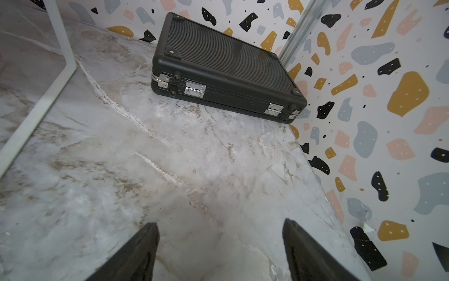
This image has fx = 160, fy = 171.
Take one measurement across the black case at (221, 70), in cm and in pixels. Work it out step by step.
True size ≈ 28.3 cm
Edges: (155, 50), (304, 97)
Size in pixels = √((304 - 155)² + (97 - 50)²) = 156 px
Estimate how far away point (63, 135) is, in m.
0.175
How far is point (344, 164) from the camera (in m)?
0.311
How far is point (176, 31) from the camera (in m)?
0.299
